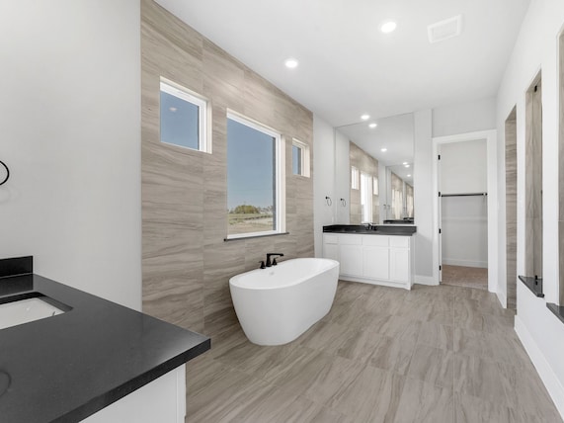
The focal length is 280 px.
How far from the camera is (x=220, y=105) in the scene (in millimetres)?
2790

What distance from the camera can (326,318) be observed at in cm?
303

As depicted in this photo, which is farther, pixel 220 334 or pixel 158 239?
pixel 220 334

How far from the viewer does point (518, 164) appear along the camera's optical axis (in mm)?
2560

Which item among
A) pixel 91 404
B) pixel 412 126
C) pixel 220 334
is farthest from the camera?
pixel 412 126

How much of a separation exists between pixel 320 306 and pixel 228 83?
2.45 metres

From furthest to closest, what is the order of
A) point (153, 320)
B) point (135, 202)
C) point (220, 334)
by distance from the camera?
point (220, 334), point (135, 202), point (153, 320)

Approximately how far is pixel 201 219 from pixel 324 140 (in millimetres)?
2975

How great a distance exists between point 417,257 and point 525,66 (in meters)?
2.87

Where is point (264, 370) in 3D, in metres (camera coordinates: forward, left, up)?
(2.09, 0.13, -1.16)

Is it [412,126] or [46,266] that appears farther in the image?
[412,126]

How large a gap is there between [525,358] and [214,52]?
3701 millimetres

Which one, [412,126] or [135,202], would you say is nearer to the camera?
[135,202]

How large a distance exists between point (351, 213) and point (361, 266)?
1.05 m

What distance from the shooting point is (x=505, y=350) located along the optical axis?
227 cm

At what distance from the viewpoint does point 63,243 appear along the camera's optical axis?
1699 mm

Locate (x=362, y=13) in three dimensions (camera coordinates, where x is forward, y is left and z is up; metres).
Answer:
(2.25, -0.65, 1.58)

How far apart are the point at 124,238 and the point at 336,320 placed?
84.6 inches

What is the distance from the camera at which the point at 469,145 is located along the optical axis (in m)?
5.50

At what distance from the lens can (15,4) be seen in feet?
5.07

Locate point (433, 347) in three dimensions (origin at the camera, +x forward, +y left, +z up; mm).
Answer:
(2361, -1282, -1148)

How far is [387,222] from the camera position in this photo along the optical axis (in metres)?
4.80

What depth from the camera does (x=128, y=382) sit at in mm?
541
